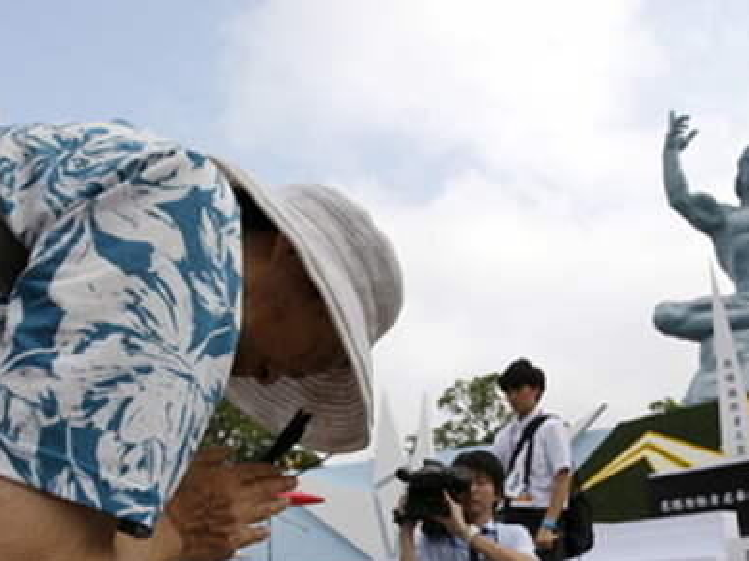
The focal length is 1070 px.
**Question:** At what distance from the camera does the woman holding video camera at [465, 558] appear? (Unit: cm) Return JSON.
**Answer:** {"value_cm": 448}

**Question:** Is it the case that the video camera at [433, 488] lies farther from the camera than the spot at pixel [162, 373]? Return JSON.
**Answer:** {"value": true}

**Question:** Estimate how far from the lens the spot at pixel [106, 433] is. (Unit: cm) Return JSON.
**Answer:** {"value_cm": 170}

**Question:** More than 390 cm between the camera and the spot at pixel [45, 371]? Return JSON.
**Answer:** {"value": false}

